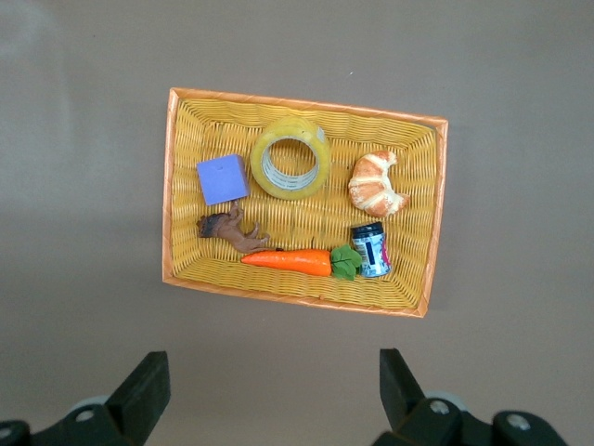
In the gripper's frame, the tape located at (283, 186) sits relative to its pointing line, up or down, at 73 mm up.
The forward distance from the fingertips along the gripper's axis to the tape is 372 mm.
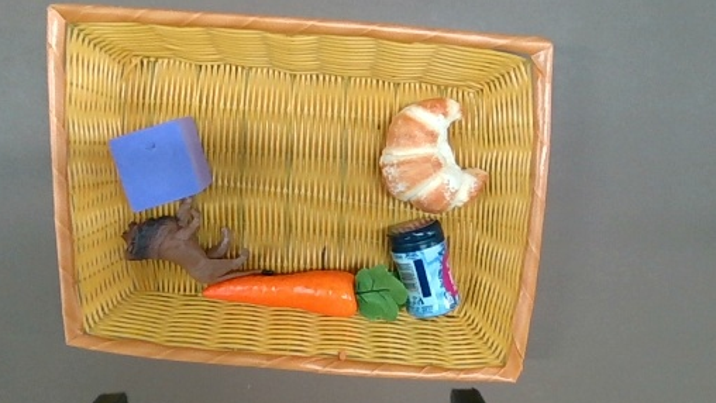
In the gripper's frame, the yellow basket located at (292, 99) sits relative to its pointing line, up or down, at 110 mm up.
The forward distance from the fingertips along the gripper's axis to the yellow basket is 335 mm.
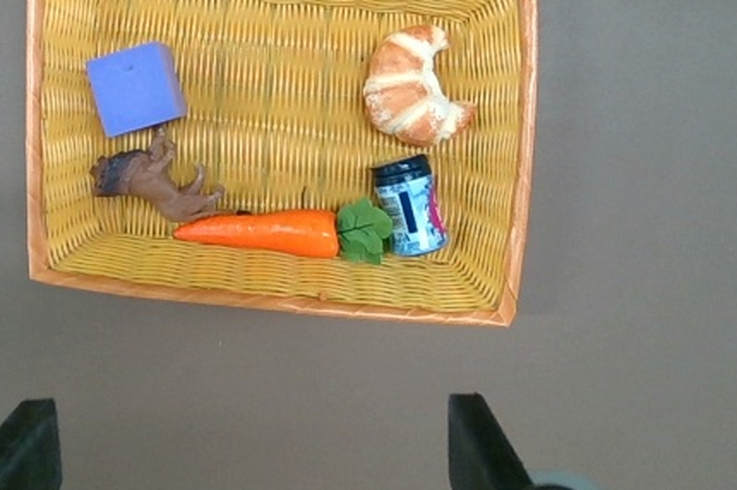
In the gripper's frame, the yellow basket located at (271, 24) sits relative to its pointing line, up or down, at 131 mm up.
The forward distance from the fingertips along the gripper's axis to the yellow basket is 422 mm.
